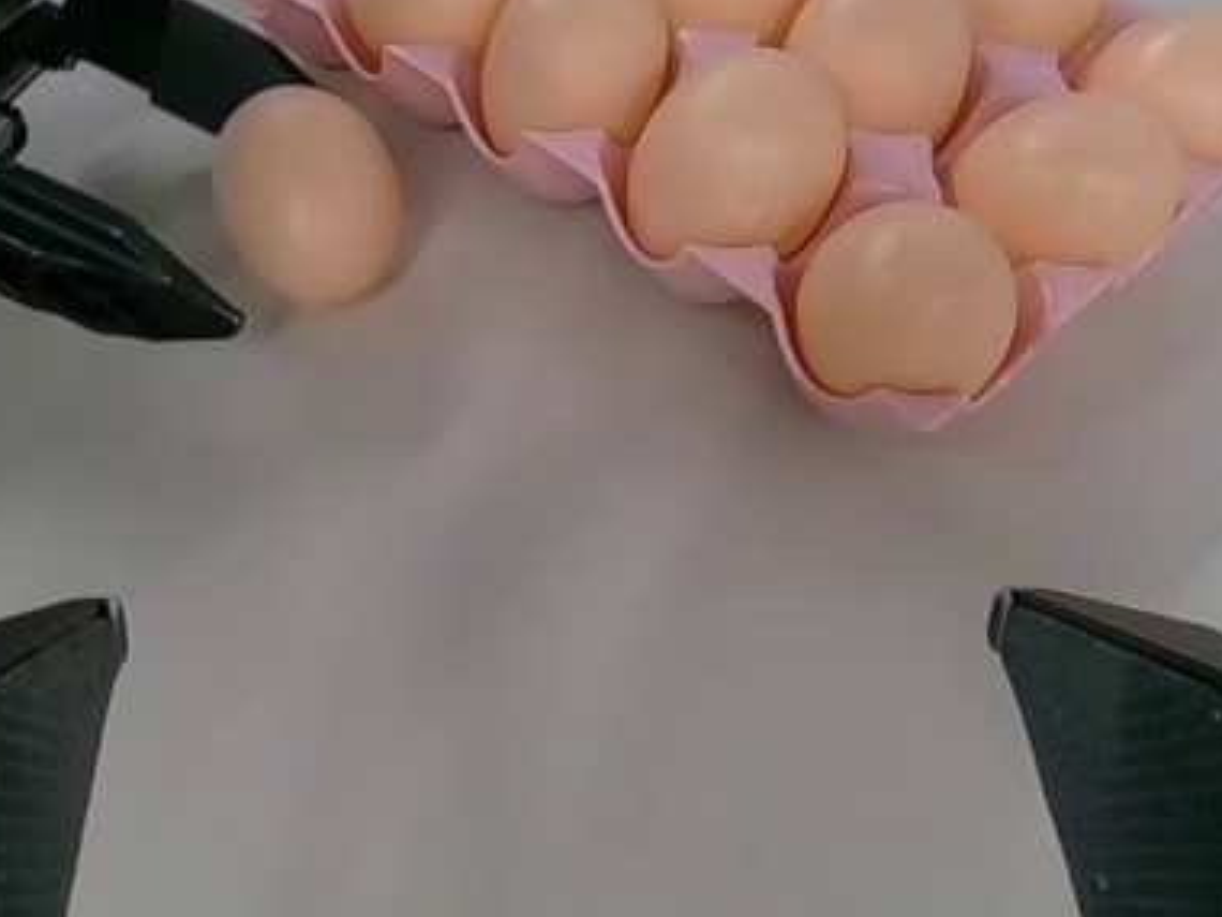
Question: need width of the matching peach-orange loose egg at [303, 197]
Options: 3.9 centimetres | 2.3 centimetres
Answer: 3.9 centimetres

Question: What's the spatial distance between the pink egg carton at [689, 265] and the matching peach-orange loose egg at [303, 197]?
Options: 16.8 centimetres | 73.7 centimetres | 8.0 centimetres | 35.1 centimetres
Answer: 8.0 centimetres

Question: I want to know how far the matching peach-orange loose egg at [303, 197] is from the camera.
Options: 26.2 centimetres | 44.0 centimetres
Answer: 26.2 centimetres

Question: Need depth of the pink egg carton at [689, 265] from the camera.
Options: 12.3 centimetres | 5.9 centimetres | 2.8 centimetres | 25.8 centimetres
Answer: 25.8 centimetres

